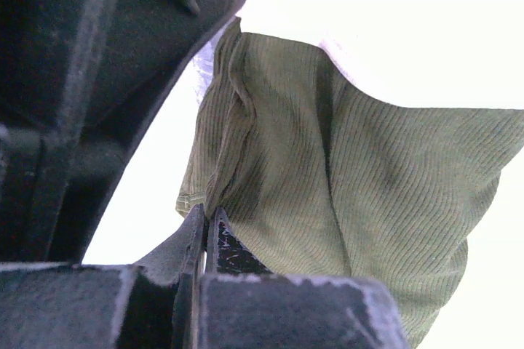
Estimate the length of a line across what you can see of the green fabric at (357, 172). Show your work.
Actual size ≈ 13.7 cm
Edge pixels: (204, 98), (472, 228)
Size in pixels = √((472 - 204)² + (228 - 98)²) = 298 px
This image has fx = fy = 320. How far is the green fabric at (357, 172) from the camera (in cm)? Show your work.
Distance from the camera = focal length · actual size / size in pixels = 320 · 13.7 / 298 = 14.7 cm
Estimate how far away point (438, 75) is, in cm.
11.7
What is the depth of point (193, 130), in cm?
17.5
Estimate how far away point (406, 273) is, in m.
0.150
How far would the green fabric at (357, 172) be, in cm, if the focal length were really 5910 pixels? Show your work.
Distance from the camera = focal length · actual size / size in pixels = 5910 · 13.7 / 298 = 271.7 cm
